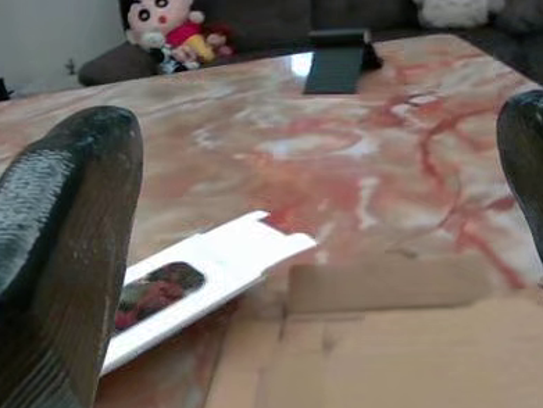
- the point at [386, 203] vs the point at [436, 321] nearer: point at [436, 321]
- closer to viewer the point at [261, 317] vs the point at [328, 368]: point at [328, 368]
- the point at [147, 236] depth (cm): 41.4
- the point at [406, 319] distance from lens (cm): 27.3
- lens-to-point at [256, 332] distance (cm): 28.6
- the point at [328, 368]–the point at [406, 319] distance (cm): 4.6
